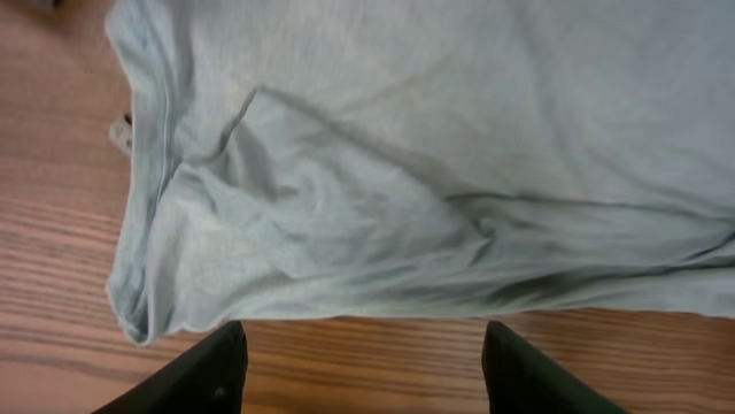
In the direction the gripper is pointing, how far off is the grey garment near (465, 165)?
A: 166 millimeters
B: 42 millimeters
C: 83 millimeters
A
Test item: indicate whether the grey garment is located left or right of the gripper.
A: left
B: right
B
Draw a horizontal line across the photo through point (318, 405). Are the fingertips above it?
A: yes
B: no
A
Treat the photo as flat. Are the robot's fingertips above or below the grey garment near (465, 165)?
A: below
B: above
A
